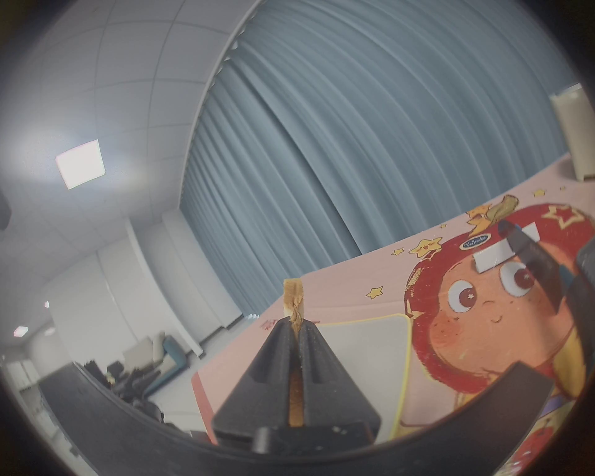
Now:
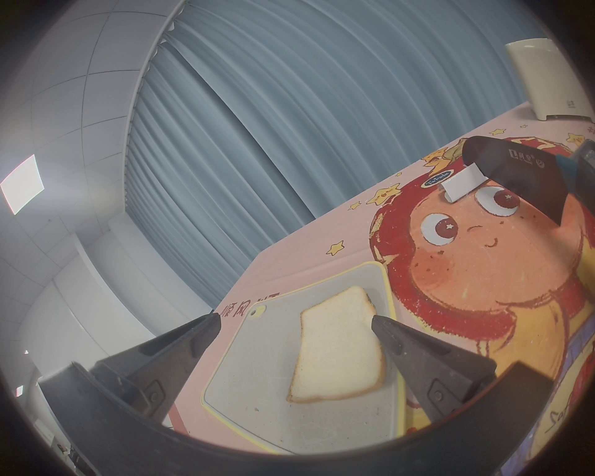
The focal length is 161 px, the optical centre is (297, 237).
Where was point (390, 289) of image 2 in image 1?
[411, 340]
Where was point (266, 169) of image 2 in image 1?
[317, 195]
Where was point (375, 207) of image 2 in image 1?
[416, 259]
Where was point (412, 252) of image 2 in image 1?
[435, 313]
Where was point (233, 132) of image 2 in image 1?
[289, 157]
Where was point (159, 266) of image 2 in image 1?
[201, 264]
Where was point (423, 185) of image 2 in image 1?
[461, 246]
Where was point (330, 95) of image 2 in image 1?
[384, 130]
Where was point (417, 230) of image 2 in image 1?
[445, 293]
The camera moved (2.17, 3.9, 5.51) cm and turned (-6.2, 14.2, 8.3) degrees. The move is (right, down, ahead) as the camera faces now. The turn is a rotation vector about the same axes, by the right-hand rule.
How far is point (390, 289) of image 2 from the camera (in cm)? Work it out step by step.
Match in image 1: (411, 340)
Lens distortion: too large to triangulate
Depth: about 13.2 cm
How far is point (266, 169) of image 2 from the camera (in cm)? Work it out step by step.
Match in image 1: (317, 195)
Lens distortion: small
Without the rotation = (317, 195) rotated by (6.2, -14.2, -8.3) degrees = (269, 176)
Disparity in y = 176 - 169 = 7 px, too small to triangulate
Depth: about 95.3 cm
